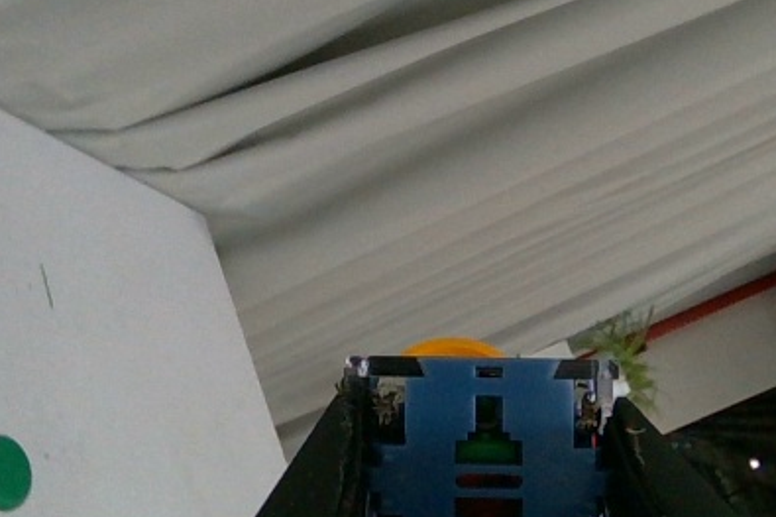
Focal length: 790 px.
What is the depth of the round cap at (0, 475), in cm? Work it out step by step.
Physical span ≈ 3.6 cm
Endpoints: (0, 435), (0, 510)
Span in the image = 510 - 435 = 75 px
Distance from the camera = focal length · physical span / span in the image = 790 · 3.6 / 75 = 37.9 cm
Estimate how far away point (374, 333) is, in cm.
142.0
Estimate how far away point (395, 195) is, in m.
1.031
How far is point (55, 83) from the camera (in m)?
0.637
